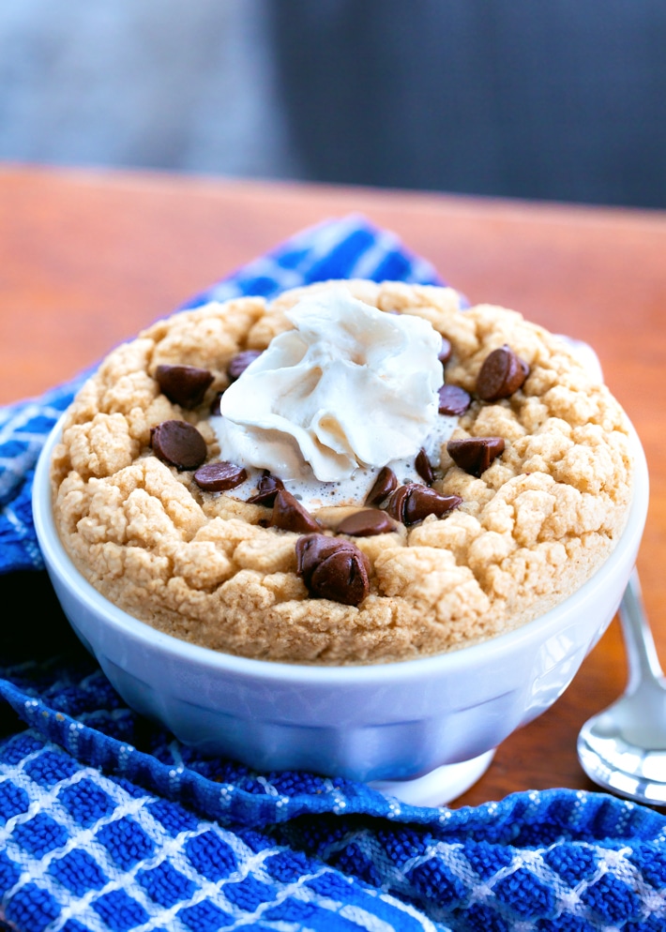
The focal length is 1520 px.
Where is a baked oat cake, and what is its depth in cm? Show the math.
Pixel: (361, 524)
Edges: (52, 482), (628, 468)
Apparent span = √((628 − 52)² + (482 − 468)²) = 576 px
Actual span ≈ 11.0 cm
Distance = focal length × actual span ÷ apparent span = 1520 × 11.0 ÷ 576 = 29.0 cm
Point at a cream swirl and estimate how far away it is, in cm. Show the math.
Pixel: (334, 392)
Edges: (221, 444), (439, 343)
Apparent span = √((439 − 221)² + (444 − 343)²) = 240 px
Actual span ≈ 4.7 cm
Distance = focal length × actual span ÷ apparent span = 1520 × 4.7 ÷ 240 = 29.8 cm
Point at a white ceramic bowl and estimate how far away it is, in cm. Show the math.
Pixel: (347, 697)
Edges: (103, 668), (567, 683)
Apparent span = √((567 − 103)² + (683 − 668)²) = 464 px
Actual span ≈ 8.4 cm
Distance = focal length × actual span ÷ apparent span = 1520 × 8.4 ÷ 464 = 27.5 cm
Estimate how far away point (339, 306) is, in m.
0.303
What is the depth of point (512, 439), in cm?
29.9
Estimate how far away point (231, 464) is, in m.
0.296
